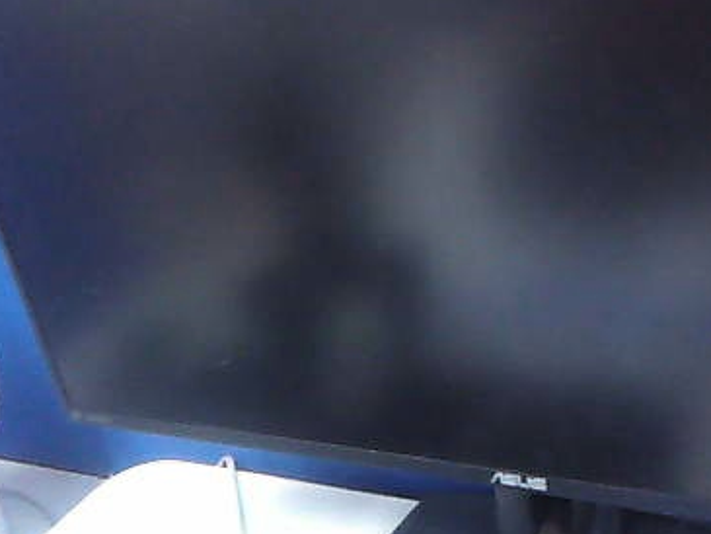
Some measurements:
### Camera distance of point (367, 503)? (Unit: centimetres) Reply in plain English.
Along the camera's viewing axis, point (367, 503) is 68.8 centimeters out.

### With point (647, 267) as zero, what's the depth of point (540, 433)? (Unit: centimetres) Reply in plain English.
Measured from the camera, point (540, 433) sits behind point (647, 267) by 7.0 centimeters.

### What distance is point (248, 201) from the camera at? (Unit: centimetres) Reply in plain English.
Looking through the camera, point (248, 201) is about 43.9 centimeters away.

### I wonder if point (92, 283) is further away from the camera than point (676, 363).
yes

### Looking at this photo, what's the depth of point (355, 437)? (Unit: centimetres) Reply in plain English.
The distance between the lens and point (355, 437) is 48.8 centimeters.

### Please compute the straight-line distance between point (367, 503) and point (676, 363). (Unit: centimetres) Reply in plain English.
Between point (367, 503) and point (676, 363), the distance is 37.0 centimeters.

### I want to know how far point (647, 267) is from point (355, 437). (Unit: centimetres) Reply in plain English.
The direct distance between point (647, 267) and point (355, 437) works out to 20.1 centimeters.

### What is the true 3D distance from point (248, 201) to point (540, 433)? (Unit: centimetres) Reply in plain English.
Point (248, 201) and point (540, 433) sit about 18.1 centimeters from each other.

